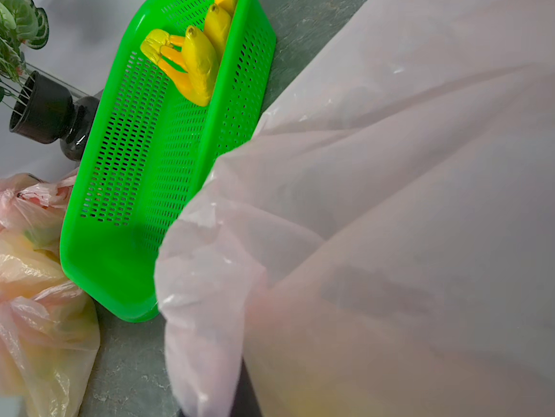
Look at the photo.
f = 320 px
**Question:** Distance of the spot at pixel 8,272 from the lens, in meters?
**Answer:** Maybe 0.383 m.

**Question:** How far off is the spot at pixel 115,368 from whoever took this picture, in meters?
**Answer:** Roughly 0.420 m.

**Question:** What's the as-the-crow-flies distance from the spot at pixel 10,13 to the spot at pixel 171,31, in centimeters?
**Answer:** Best guess: 20.6 cm.

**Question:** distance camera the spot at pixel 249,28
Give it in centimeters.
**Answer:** Roughly 31.9 cm from the viewpoint.

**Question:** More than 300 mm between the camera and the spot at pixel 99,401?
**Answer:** yes

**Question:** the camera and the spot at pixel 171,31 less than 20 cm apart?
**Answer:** no

